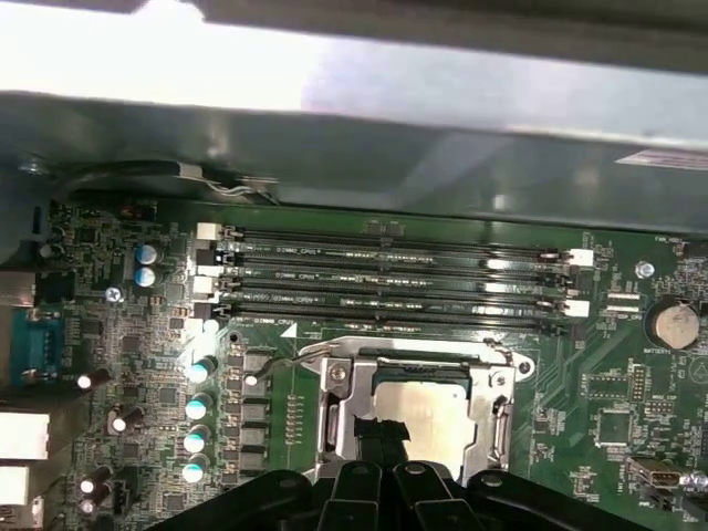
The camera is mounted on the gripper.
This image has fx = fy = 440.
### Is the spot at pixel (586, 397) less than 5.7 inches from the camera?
no

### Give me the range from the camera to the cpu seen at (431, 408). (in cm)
about 18.6 centimeters

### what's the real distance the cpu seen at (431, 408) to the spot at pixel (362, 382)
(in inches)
about 1.3 inches

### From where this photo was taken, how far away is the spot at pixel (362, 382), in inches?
about 7.2 inches

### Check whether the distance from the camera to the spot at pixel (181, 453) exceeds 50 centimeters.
no

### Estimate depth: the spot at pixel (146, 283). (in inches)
about 6.9 inches

